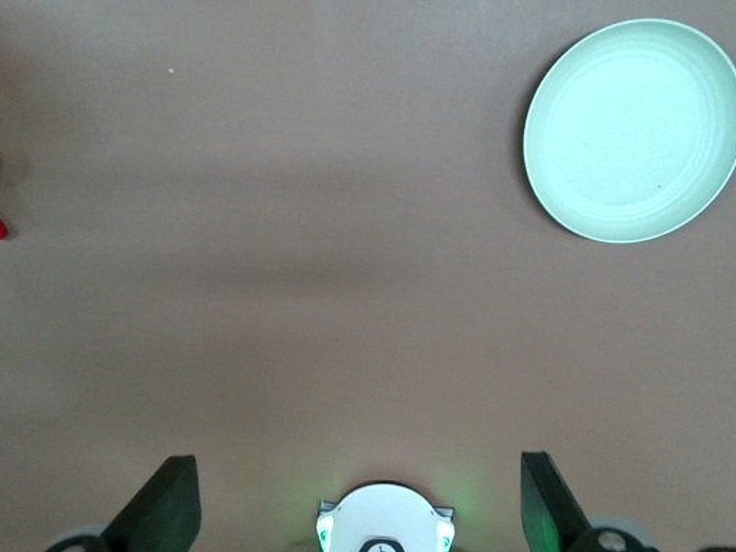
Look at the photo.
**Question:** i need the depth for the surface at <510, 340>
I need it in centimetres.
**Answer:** That's 65.0 centimetres.

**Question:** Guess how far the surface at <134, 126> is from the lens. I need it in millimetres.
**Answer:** Its depth is about 604 millimetres.

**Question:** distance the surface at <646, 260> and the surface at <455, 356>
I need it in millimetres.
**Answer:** Straight line: 246 millimetres.

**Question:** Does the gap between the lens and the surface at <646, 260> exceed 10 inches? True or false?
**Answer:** true

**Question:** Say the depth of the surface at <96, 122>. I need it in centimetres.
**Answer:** 60.6 centimetres or so.

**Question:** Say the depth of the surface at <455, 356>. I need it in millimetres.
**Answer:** 664 millimetres or so.

